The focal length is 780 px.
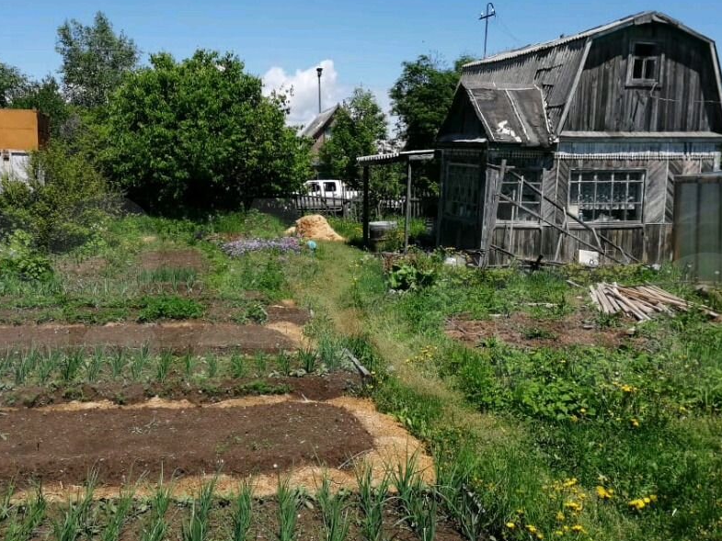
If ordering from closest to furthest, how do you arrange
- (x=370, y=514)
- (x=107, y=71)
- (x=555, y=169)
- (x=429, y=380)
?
(x=370, y=514) → (x=429, y=380) → (x=555, y=169) → (x=107, y=71)

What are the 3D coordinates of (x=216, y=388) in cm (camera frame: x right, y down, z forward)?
(-151, 123, 812)

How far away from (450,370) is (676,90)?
12365 millimetres

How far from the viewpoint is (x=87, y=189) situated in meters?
17.6

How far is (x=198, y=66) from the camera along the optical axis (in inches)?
972

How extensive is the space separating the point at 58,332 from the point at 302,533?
22.1 feet

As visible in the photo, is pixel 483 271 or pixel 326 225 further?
pixel 326 225

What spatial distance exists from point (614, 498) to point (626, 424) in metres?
1.51

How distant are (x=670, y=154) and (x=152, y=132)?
14442mm

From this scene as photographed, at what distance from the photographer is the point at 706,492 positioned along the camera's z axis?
5.46 meters

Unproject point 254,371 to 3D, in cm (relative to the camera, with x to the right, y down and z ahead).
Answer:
(-121, 115, 880)

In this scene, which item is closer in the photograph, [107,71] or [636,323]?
[636,323]

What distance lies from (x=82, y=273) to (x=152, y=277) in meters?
1.77

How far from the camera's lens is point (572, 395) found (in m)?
7.68

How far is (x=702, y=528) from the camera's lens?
5.08 m

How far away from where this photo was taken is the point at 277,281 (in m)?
14.6

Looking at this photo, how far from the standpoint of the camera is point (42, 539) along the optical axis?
481 cm

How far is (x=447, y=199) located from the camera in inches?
799

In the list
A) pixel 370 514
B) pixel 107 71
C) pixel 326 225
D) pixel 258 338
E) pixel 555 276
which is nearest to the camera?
pixel 370 514

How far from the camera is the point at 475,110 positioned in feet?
59.2

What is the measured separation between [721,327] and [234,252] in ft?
38.4

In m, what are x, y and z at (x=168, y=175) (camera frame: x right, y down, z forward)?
(-5.81, -2.85, 23.76)

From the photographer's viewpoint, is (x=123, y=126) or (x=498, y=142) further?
(x=123, y=126)
